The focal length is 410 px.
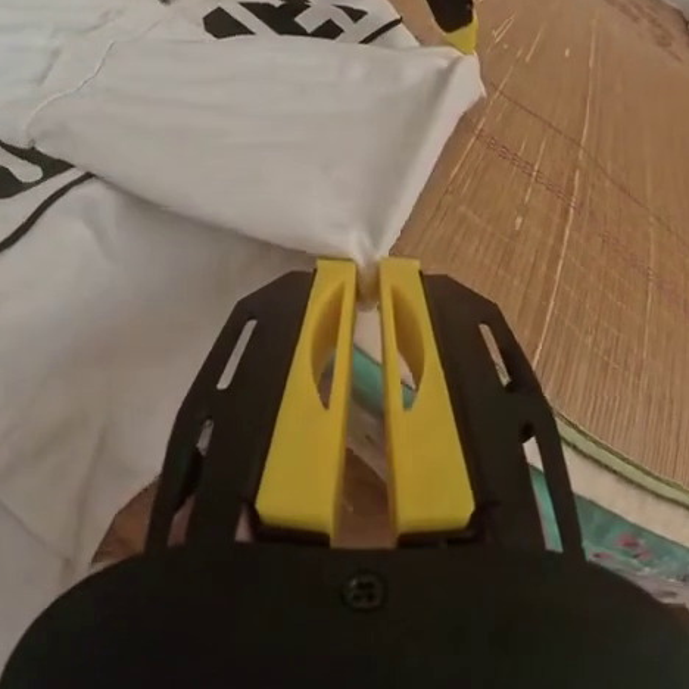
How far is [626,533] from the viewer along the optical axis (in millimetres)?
261

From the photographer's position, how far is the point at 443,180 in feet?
0.900

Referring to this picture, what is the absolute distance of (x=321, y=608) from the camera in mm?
49

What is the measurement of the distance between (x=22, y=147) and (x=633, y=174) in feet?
1.862

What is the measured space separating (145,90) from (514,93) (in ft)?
1.172

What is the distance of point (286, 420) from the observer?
77 mm

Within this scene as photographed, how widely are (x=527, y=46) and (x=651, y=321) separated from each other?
388mm

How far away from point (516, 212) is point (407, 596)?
299 mm

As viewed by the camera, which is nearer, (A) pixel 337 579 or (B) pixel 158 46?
(A) pixel 337 579

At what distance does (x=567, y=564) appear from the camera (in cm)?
5.1

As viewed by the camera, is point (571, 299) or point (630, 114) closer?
point (571, 299)

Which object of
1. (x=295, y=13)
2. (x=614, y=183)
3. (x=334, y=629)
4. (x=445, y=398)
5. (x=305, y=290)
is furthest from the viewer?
(x=614, y=183)

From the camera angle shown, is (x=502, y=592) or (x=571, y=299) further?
(x=571, y=299)

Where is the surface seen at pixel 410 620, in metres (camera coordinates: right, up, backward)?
(0.008, -0.036, -0.047)

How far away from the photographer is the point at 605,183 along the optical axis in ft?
1.145

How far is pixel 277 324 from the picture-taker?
0.305 ft

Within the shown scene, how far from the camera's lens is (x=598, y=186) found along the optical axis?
0.342 metres

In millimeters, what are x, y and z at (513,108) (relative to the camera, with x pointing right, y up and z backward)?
(169, 228, -341)

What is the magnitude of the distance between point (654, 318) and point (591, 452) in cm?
15.7

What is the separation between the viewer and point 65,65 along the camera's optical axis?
0.627 ft

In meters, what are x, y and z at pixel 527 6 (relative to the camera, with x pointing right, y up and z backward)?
(0.304, 0.535, -0.477)

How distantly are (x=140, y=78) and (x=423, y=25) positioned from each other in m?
0.323

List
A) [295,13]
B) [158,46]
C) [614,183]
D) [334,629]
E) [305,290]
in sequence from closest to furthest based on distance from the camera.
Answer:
[334,629] < [305,290] < [158,46] < [295,13] < [614,183]
